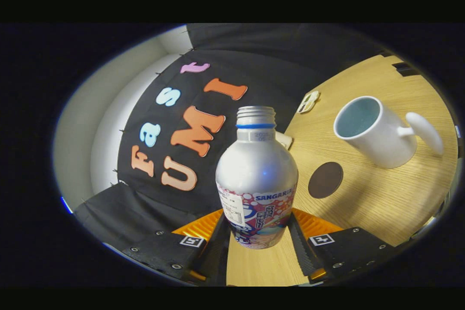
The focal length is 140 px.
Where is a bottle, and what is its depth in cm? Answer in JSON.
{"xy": [258, 173], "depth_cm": 8.5}
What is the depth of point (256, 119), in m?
0.09
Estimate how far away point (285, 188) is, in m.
0.09
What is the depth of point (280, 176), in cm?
8.8
